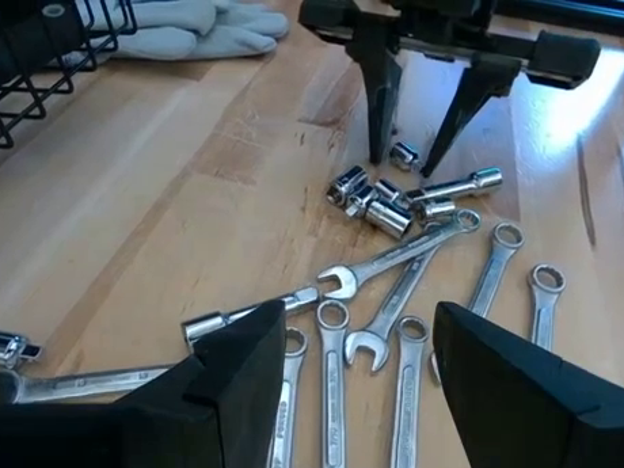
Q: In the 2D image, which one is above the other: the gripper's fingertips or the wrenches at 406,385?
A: The gripper's fingertips
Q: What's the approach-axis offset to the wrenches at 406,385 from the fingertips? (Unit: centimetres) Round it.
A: 8 cm
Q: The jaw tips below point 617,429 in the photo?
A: No
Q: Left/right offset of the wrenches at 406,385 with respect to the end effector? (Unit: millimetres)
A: Right 36 mm
